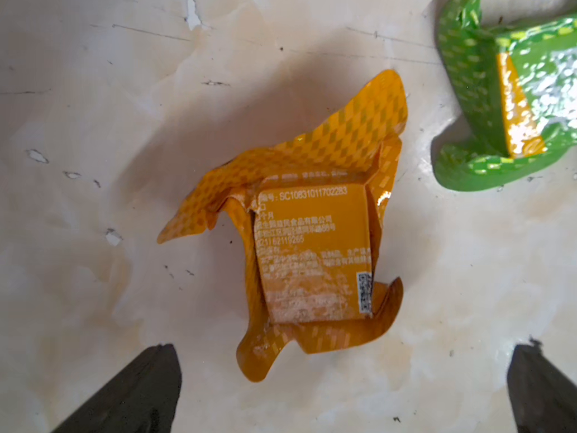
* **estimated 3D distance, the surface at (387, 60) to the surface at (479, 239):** 66 mm
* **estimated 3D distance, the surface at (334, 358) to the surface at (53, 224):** 103 mm
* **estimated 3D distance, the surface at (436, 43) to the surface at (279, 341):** 98 mm
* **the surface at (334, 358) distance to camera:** 147 mm
